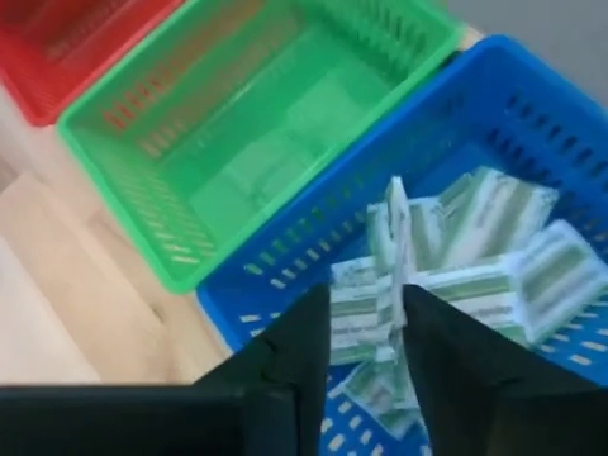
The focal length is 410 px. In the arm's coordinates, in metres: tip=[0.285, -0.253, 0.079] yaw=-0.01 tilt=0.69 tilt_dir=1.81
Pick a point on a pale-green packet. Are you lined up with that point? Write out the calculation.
Pale-green packet: at (393, 247)
Where the gripper would land if lowered straight down: (383, 320)
Offset right in the image ≈ 0.006 m
Offset up in the image ≈ 0.030 m
Image right, in the arm's axes = (cos(yaw), sin(yaw)) = (cos(-0.01), sin(-0.01)) = (1.000, -0.010)
Image up, in the arm's axes = (-sin(yaw), cos(yaw)) = (0.010, 1.000)
Move = offset right × image right + offset up × image up = 0.006 × (1.000, -0.010) + 0.030 × (0.010, 1.000) = (0.006, 0.030) m
Target = tip + move = (0.285, -0.253) + (0.006, 0.030) = (0.291, -0.223) m
Length of the move = √(0.006² + 0.030²) = 0.031 m
Lined up (within 0.02 m)? 0.031 ≥ 0.02, so no
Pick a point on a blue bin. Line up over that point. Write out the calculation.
Blue bin: at (555, 114)
Where the gripper would land if lowered straight down: (383, 320)
Offset right in the image ≈ 0.068 m
Offset up in the image ≈ 0.073 m
Image right, in the arm's axes = (cos(yaw), sin(yaw)) = (cos(-0.01), sin(-0.01)) = (1.000, -0.010)
Image up, in the arm's axes = (-sin(yaw), cos(yaw)) = (0.010, 1.000)
Move = offset right × image right + offset up × image up = 0.068 × (1.000, -0.010) + 0.073 × (0.010, 1.000) = (0.069, 0.072) m
Target = tip + move = (0.285, -0.253) + (0.069, 0.072) = (0.354, -0.181) m
Length of the move = √(0.069² + 0.072²) = 0.100 m
Lined up to begin with (within 0.02 m)? 0.100 ≥ 0.02, so no
